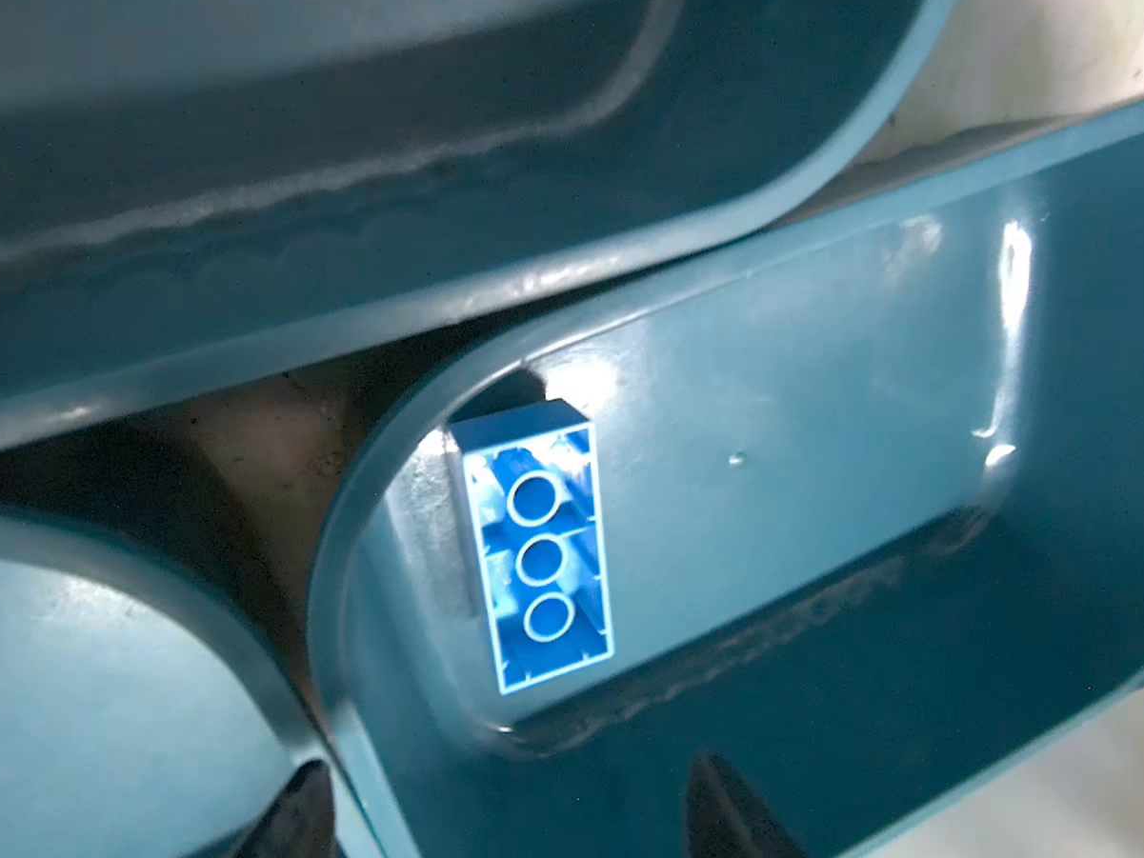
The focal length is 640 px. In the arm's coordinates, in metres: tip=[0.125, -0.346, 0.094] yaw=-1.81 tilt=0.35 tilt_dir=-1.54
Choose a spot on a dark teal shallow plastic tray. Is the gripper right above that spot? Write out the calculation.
Dark teal shallow plastic tray: pixel (1105, 345)
Spot straight below the gripper: (403, 513)
Error right in the picture ~ 0.204 m
Error up in the picture ~ 0.030 m
Picture right, in the arm's axes = (cos(yaw), sin(yaw)) = (cos(-1.81), sin(-1.81)) = (-0.237, -0.972)
Picture up, in the arm's axes = (-sin(yaw), cos(yaw)) = (0.972, -0.237)
Move = error right * picture right + error up * picture up = 0.204 * (-0.237, -0.972) + 0.030 * (0.972, -0.237) = (-0.019, -0.205) m
New position = tip + move = (0.125, -0.346) + (-0.019, -0.205) = (0.106, -0.551) m
Length of the move = sqrt((-0.019)**2 + (-0.205)**2) = 0.206 m
Lined up (within 0.02 m)? 0.206 >= 0.02, so no
